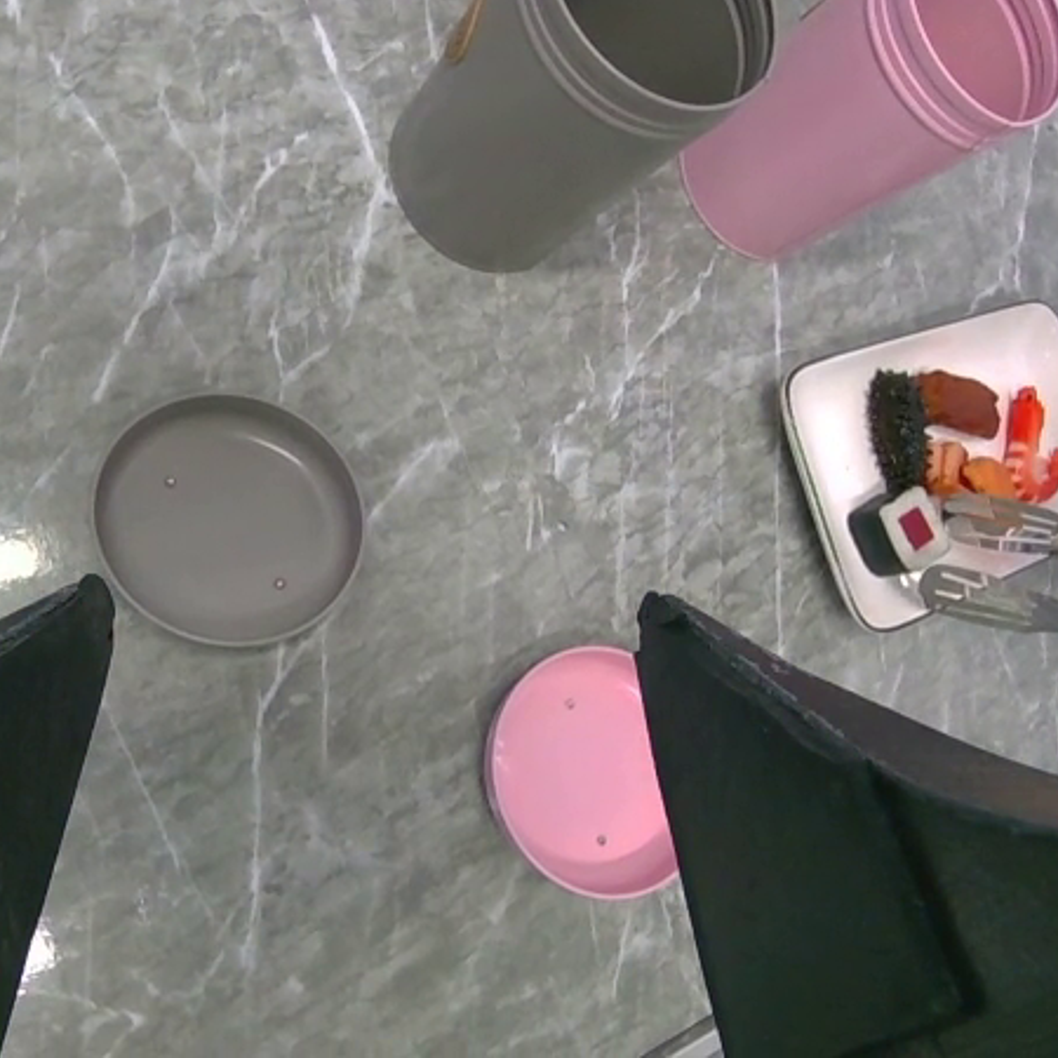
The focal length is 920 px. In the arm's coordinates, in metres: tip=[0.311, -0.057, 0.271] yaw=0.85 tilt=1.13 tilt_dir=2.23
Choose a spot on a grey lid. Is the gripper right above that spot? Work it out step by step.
Grey lid: at (226, 504)
Going straight down, the gripper lands at: (172, 659)
Offset right in the image ~ 0.018 m
Offset up in the image ~ 0.068 m
Image right, in the arm's axes = (cos(yaw), sin(yaw)) = (cos(0.85), sin(0.85)) = (0.660, 0.751)
Image up, in the arm's axes = (-sin(yaw), cos(yaw)) = (-0.751, 0.660)
Move = offset right * image right + offset up * image up = 0.018 * (0.660, 0.751) + 0.068 * (-0.751, 0.660) = (-0.039, 0.058) m
New position = tip + move = (0.311, -0.057) + (-0.039, 0.058) = (0.272, 0.001) m
Length of the move = sqrt((-0.039)**2 + 0.058**2) = 0.070 m
Lined up (within 0.02 m)? 0.070 >= 0.02, so no
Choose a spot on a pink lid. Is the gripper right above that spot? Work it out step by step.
Pink lid: at (570, 777)
Going straight down, the gripper lands at: (172, 659)
Offset right in the image ~ 0.186 m
Offset up in the image ~ -0.051 m
Image right, in the arm's axes = (cos(yaw), sin(yaw)) = (cos(0.85), sin(0.85)) = (0.660, 0.751)
Image up, in the arm's axes = (-sin(yaw), cos(yaw)) = (-0.751, 0.660)
Move = offset right * image right + offset up * image up = 0.186 * (0.660, 0.751) + (-0.051) * (-0.751, 0.660) = (0.161, 0.106) m
New position = tip + move = (0.311, -0.057) + (0.161, 0.106) = (0.472, 0.049) m
Length of the move = sqrt(0.161**2 + 0.106**2) = 0.193 m
Lined up (within 0.02 m)? 0.193 >= 0.02, so no
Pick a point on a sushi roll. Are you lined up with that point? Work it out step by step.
Sushi roll: at (899, 530)
Going straight down, the gripper lands at: (172, 659)
Offset right in the image ~ 0.381 m
Offset up in the image ~ 0.077 m
Image right, in the arm's axes = (cos(yaw), sin(yaw)) = (cos(0.85), sin(0.85)) = (0.660, 0.751)
Image up, in the arm's axes = (-sin(yaw), cos(yaw)) = (-0.751, 0.660)
Move = offset right * image right + offset up * image up = 0.381 * (0.660, 0.751) + 0.077 * (-0.751, 0.660) = (0.194, 0.337) m
New position = tip + move = (0.311, -0.057) + (0.194, 0.337) = (0.505, 0.280) m
Length of the move = sqrt(0.194**2 + 0.337**2) = 0.389 m
Lined up (within 0.02 m)? 0.389 >= 0.02, so no
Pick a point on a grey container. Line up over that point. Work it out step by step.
Grey container: at (518, 130)
Going straight down, the gripper lands at: (172, 659)
Offset right in the image ~ 0.109 m
Offset up in the image ~ 0.209 m
Image right, in the arm's axes = (cos(yaw), sin(yaw)) = (cos(0.85), sin(0.85)) = (0.660, 0.751)
Image up, in the arm's axes = (-sin(yaw), cos(yaw)) = (-0.751, 0.660)
Move = offset right * image right + offset up * image up = 0.109 * (0.660, 0.751) + 0.209 * (-0.751, 0.660) = (-0.085, 0.220) m
New position = tip + move = (0.311, -0.057) + (-0.085, 0.220) = (0.226, 0.163) m
Length of the move = sqrt((-0.085)**2 + 0.220**2) = 0.236 m
Lined up to begin with (within 0.02 m)? 0.236 >= 0.02, so no
